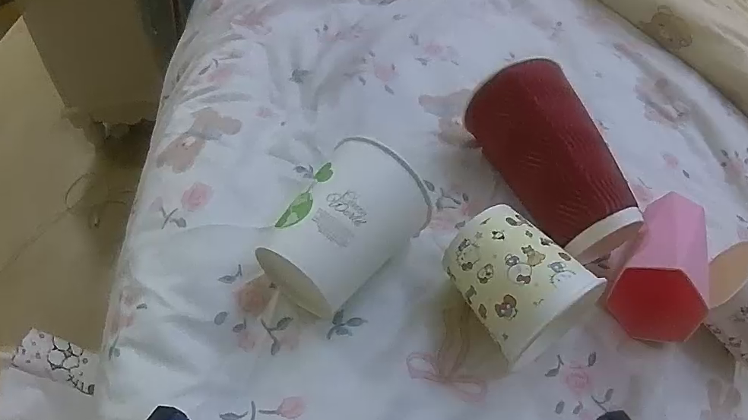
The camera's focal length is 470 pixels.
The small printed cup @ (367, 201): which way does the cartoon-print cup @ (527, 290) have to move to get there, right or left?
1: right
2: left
2
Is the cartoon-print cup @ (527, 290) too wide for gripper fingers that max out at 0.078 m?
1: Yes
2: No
2
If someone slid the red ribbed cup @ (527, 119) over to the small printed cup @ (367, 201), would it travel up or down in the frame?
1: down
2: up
1
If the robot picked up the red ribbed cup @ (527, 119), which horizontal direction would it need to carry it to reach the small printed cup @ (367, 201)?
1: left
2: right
1
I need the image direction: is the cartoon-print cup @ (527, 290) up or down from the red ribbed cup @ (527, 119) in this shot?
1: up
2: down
2
